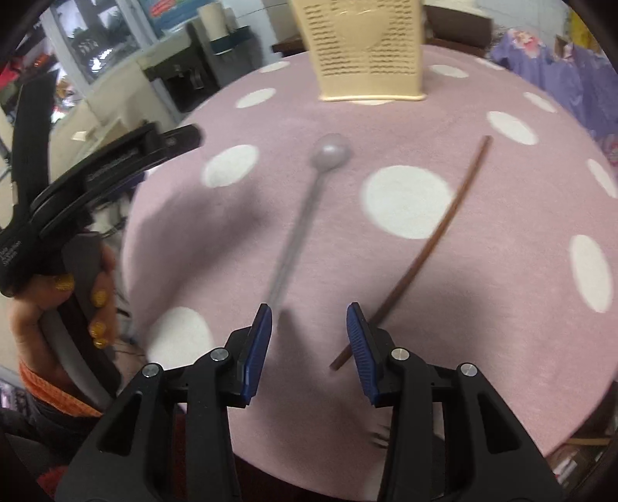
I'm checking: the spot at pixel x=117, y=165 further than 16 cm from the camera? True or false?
false
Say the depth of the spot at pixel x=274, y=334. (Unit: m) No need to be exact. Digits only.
0.13
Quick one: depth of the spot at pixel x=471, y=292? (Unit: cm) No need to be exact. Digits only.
12
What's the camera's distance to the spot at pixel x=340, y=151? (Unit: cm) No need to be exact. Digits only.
18
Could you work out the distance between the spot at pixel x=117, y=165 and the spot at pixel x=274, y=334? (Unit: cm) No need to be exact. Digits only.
12
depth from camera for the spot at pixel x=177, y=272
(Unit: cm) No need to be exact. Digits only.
18
